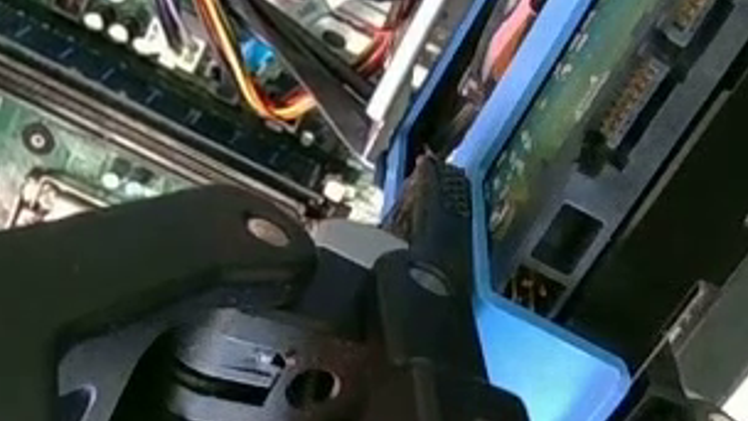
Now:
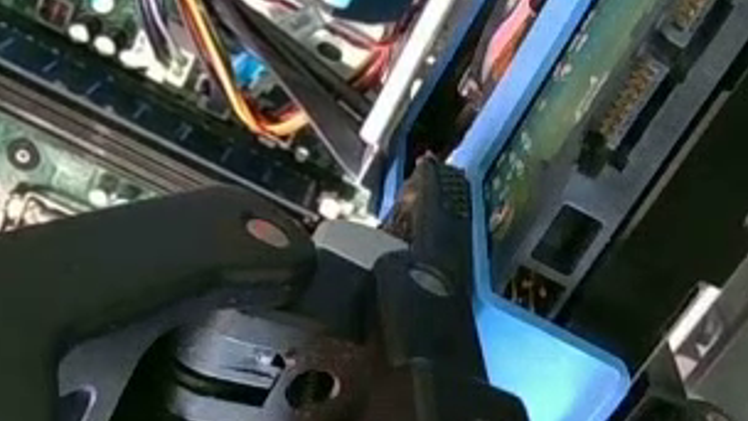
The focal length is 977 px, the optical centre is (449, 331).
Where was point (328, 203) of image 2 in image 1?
[332, 185]
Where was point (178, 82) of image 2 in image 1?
[189, 68]
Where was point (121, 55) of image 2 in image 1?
[134, 42]
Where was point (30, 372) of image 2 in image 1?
on the gripper
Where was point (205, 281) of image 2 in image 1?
on the gripper
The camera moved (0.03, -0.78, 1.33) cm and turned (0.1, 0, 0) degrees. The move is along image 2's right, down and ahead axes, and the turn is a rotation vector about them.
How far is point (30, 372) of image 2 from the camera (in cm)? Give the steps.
Same point in image 1: it moves with the camera, so can't triangulate
Estimated depth ≈ 7.5 cm
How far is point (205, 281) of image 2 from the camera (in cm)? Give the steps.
Same point in image 1: it moves with the camera, so can't triangulate
Estimated depth ≈ 9.6 cm
